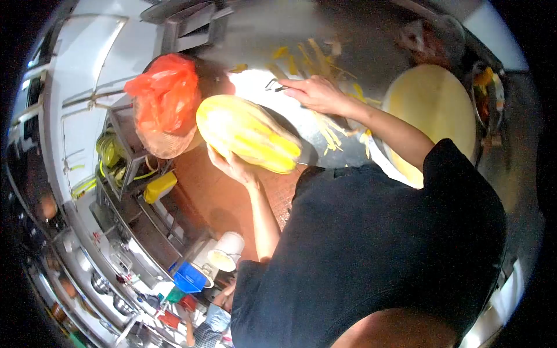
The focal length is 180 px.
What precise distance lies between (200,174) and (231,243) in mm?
776

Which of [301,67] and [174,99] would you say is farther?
[301,67]

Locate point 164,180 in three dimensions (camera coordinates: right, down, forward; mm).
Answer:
(-1274, 78, 1713)

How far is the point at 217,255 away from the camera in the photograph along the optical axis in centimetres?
160.6

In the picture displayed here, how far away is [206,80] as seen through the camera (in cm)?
54.7

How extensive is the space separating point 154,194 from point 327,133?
194.5 centimetres

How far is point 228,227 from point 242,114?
1.679 m

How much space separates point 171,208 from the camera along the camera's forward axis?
2198mm

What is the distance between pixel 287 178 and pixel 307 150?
102.6 cm

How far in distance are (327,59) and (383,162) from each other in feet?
1.223

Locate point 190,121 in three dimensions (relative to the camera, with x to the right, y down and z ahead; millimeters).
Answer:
(-285, -169, 512)

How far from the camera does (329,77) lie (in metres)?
0.465

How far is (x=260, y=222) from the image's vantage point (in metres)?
0.461

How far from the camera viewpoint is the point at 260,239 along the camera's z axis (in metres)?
0.459

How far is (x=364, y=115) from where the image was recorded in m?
0.318

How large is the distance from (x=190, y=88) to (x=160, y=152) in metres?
0.330

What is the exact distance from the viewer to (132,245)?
193.3 centimetres

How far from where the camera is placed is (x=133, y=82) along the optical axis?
17.38 inches

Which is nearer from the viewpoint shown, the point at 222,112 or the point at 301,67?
the point at 222,112

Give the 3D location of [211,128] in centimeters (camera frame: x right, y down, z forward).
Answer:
(-16.3, -11.0, 40.7)
